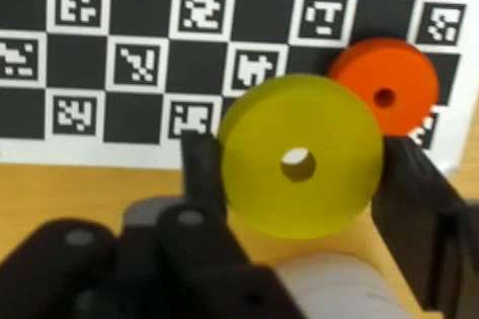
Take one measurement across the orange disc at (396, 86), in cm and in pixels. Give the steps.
Real span: about 3.5 cm
Edges: (356, 44), (425, 117)
Span in pixels = sqrt((425 - 356)^2 + (117 - 44)^2) = 100 px
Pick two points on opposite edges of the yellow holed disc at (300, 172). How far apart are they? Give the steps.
Real span: about 3.8 cm
Edges: (300, 75), (300, 238)
Span in pixels = 238 - 75 = 163 px
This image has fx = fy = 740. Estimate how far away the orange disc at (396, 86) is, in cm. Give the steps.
Distance = focal length * real span / span in pixels = 740 * 3.5 / 100 = 25.9 cm
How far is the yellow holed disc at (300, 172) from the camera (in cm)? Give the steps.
Distance = focal length * real span / span in pixels = 740 * 3.8 / 163 = 17.3 cm
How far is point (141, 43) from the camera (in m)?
0.245
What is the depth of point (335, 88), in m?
0.165
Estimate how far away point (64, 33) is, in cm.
24.2
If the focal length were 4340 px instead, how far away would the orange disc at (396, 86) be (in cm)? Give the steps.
Distance = focal length * real span / span in pixels = 4340 * 3.5 / 100 = 151.9 cm
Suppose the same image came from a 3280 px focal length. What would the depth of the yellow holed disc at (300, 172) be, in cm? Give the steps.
Distance = focal length * real span / span in pixels = 3280 * 3.8 / 163 = 76.5 cm
